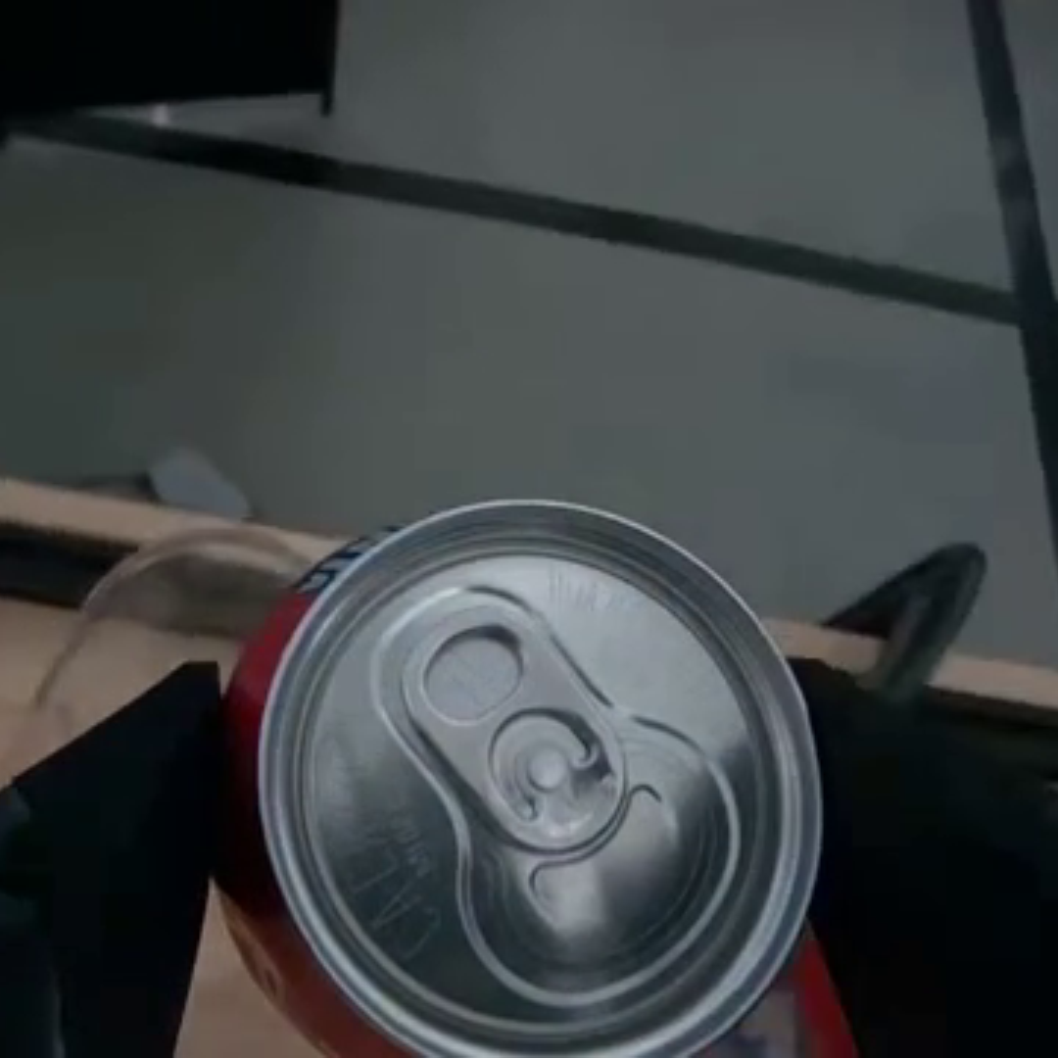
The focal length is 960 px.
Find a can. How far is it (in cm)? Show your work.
Location: (521, 853)
Edges: (229, 781), (817, 776)
Apparent size = sqrt((817 - 229)^2 + (781 - 776)^2) = 588 px
Physical size ≈ 5.5 cm
Depth = focal length * physical size / apparent size = 960 * 5.5 / 588 = 9.0 cm
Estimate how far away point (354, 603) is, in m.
0.093
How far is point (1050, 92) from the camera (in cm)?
175.7
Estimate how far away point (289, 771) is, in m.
0.087
